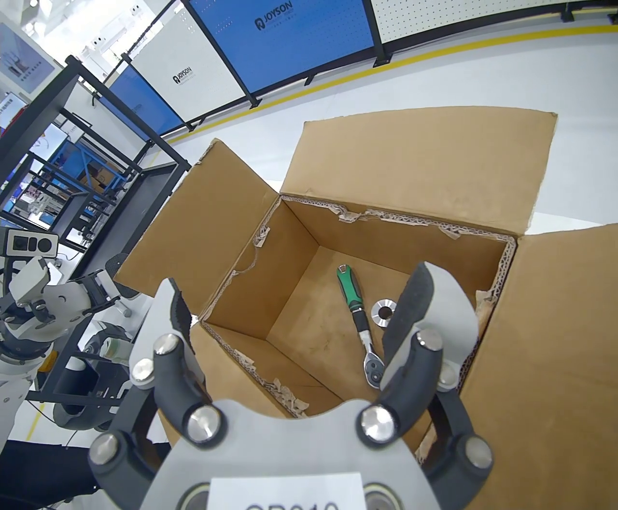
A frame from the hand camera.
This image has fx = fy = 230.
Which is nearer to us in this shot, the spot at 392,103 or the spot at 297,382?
The spot at 297,382, I think.
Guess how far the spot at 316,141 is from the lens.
Maybe 35.6 cm.
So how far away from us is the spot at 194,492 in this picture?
It's about 5.5 cm away.
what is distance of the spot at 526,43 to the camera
I'd say 122.6 cm.
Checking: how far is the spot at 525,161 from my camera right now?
20.0 cm or so.
